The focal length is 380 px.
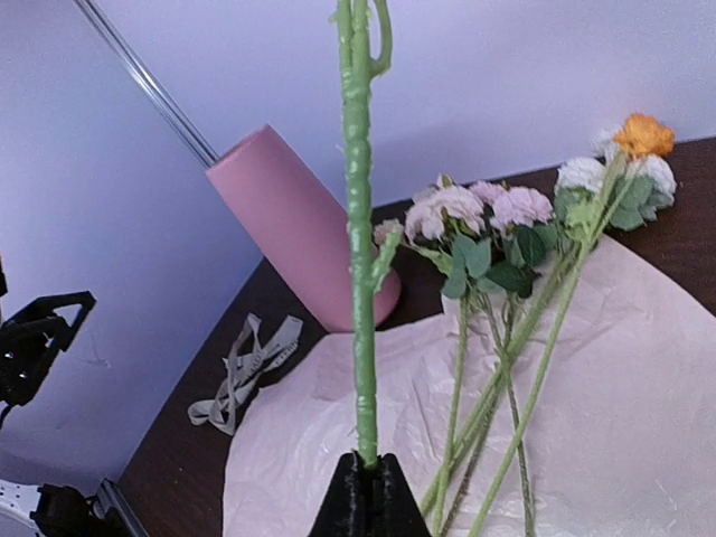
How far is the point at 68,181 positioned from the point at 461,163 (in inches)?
29.74

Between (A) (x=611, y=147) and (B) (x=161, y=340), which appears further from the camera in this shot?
(B) (x=161, y=340)

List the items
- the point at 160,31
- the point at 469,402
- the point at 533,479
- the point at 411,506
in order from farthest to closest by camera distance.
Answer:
the point at 160,31
the point at 469,402
the point at 533,479
the point at 411,506

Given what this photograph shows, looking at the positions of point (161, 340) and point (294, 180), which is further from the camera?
point (161, 340)

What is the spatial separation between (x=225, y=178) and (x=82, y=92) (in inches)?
23.67

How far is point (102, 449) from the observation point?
58.3 centimetres

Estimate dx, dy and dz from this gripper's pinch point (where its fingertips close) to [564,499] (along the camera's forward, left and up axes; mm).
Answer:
(121, -144, -115)

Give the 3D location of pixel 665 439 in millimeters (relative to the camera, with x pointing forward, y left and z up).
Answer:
(196, -221, -127)

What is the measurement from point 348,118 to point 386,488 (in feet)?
0.265

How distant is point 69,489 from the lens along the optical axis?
1.221ft

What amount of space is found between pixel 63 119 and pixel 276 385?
69.5 centimetres

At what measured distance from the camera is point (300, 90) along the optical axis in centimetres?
61.9

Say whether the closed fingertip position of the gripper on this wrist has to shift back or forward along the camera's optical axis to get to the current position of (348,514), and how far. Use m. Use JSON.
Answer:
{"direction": "back", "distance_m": 0.029}

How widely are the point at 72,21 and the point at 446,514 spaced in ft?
3.626

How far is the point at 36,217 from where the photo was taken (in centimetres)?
53.6

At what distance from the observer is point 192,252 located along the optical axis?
0.807 metres

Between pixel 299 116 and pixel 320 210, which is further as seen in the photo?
pixel 299 116

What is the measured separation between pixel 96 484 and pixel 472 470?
2.467 feet

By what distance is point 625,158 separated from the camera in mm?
350

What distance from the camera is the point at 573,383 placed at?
27.3 centimetres

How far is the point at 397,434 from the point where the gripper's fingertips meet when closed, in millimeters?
248

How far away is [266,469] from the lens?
14.41 inches

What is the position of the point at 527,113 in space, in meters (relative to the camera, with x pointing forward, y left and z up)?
(0.483, -0.236, 0.220)

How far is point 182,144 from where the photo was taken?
0.803 m

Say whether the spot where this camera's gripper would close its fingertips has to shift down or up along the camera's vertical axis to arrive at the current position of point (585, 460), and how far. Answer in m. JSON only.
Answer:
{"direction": "down", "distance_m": 0.091}

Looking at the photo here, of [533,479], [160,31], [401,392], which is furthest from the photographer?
[160,31]

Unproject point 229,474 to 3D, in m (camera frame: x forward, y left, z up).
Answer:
(0.384, 0.158, -0.247)
